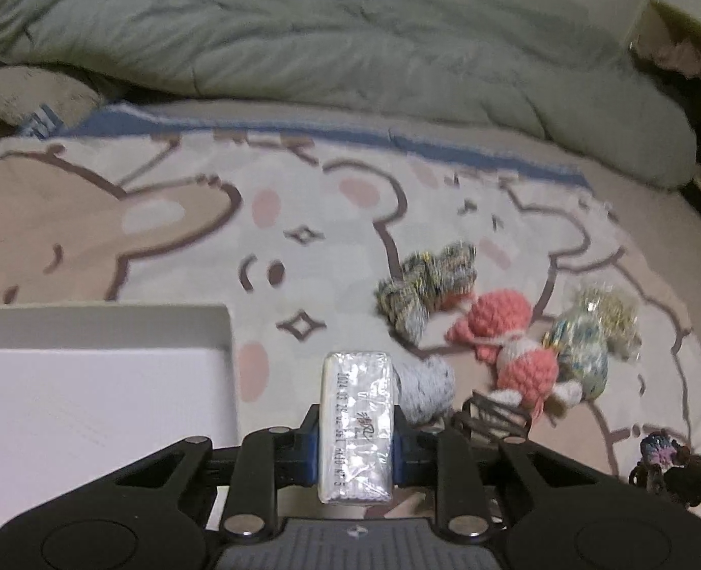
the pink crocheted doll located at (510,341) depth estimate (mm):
297
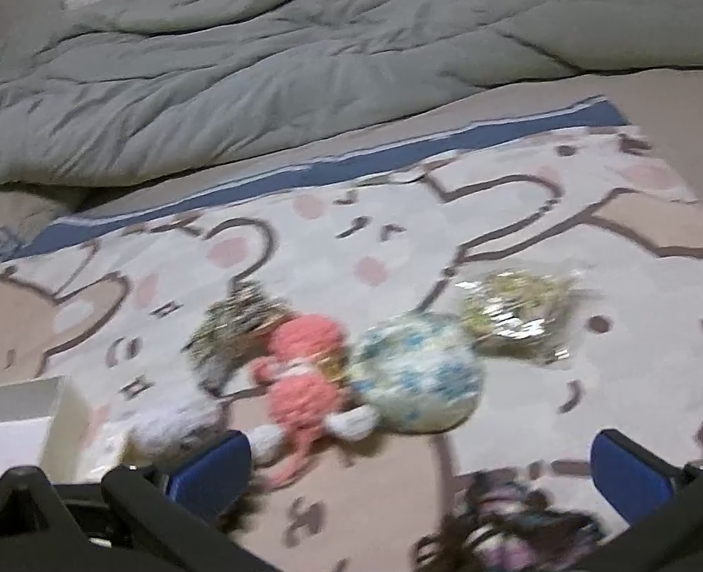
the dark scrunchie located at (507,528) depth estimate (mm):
239
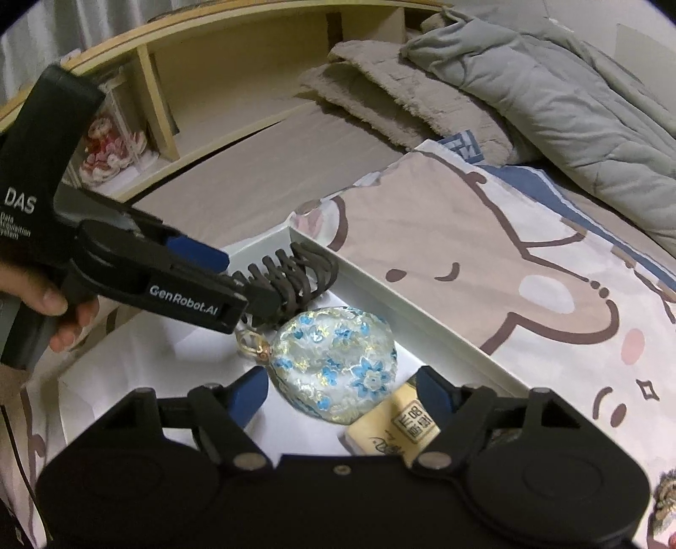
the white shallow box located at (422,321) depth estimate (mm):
224
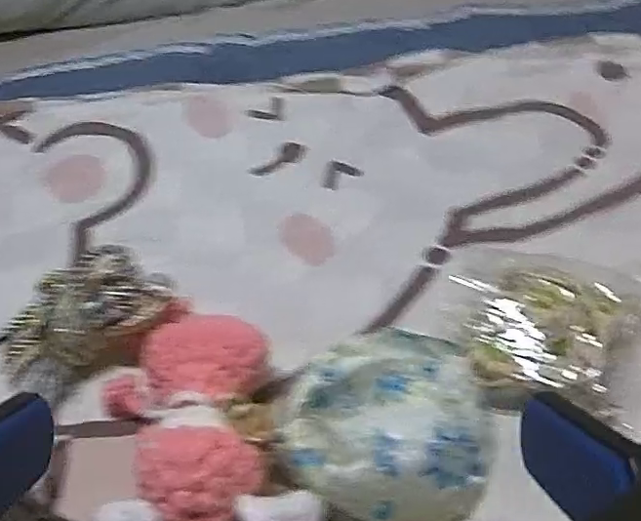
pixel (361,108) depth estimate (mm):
502
